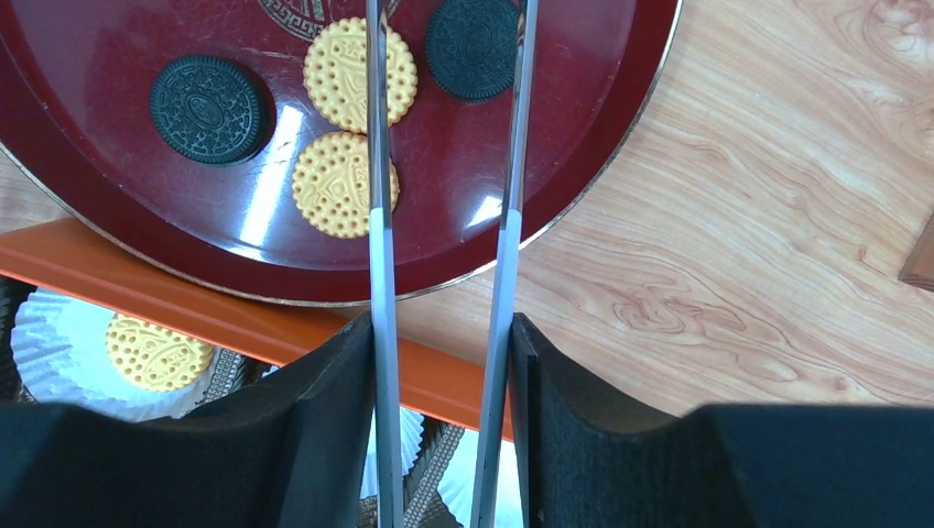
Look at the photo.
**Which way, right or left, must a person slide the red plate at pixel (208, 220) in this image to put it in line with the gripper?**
right

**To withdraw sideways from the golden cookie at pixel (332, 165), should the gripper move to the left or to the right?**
right

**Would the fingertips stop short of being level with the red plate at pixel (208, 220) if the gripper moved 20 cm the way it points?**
Nope.

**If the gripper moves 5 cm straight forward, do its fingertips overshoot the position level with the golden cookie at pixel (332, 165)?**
Nope.

